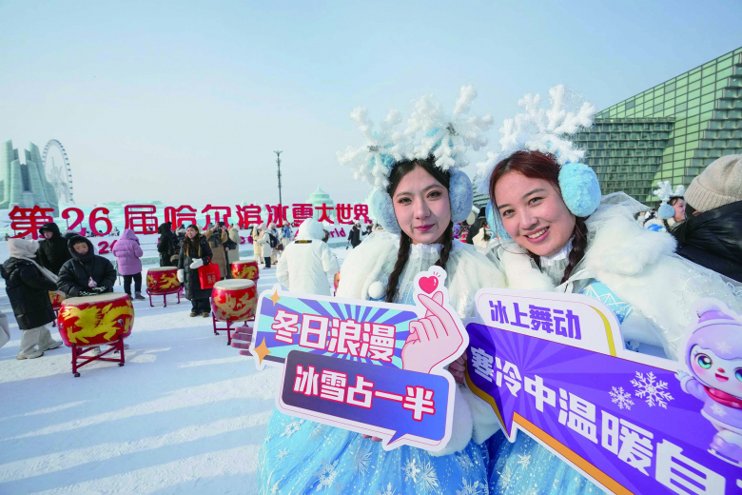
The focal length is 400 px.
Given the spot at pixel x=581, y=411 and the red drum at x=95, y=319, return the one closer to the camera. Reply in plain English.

The spot at pixel x=581, y=411 is closer.

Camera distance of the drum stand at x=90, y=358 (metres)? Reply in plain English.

Looks like 3.35 m.

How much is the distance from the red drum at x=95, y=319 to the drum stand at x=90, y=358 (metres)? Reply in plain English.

About 0.40 m, straight-line.

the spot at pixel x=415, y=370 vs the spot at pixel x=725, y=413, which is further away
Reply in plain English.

The spot at pixel x=415, y=370, it's more distant.

